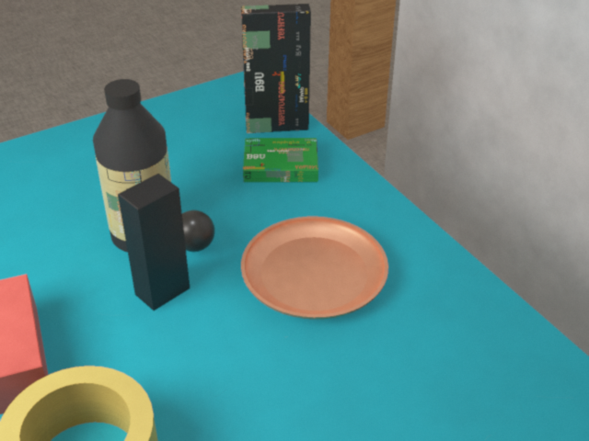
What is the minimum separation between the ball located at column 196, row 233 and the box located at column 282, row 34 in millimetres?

178

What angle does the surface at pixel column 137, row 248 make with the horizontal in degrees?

90

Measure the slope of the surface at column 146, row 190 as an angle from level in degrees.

0

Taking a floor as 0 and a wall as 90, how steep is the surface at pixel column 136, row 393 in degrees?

0

